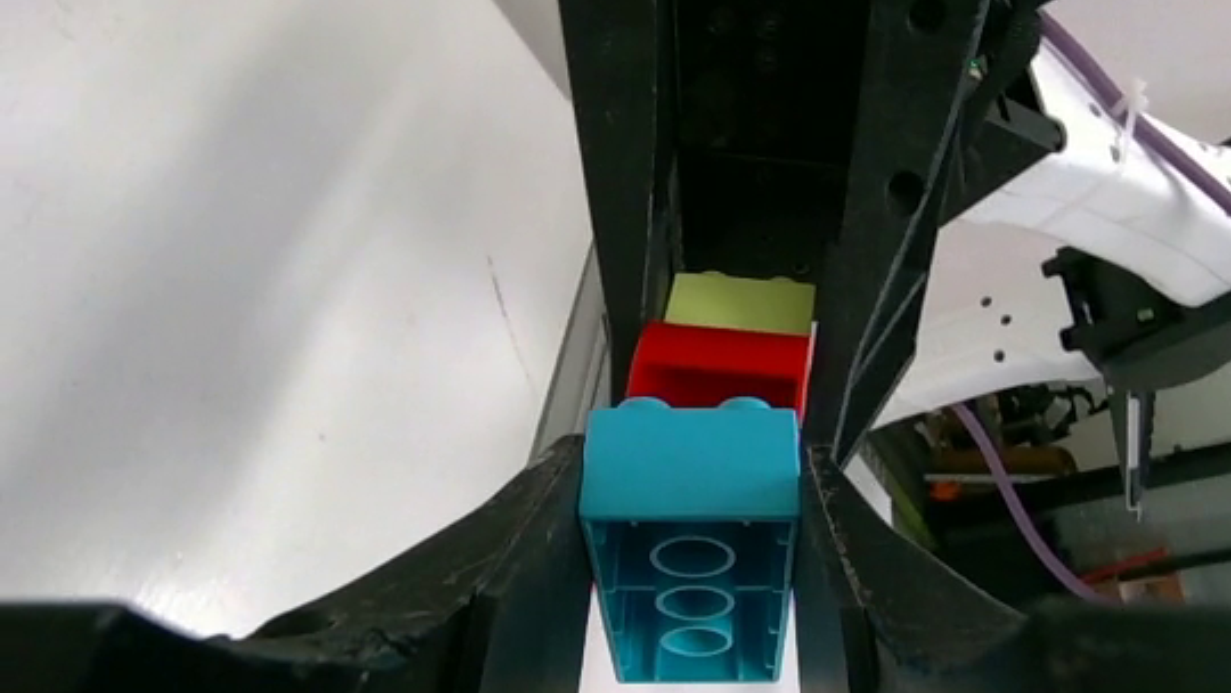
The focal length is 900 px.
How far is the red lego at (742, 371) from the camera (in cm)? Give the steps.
Actual size ~ 3.4 cm
Edges: (634, 361), (807, 377)
Size in the image = sqrt((807 - 634)**2 + (377 - 361)**2) = 174 px
Distance = focal length * actual size / size in the image = 900 * 3.4 / 174 = 17.6 cm
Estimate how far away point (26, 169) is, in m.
0.351
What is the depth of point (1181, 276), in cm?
42.1
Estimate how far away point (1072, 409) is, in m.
4.939
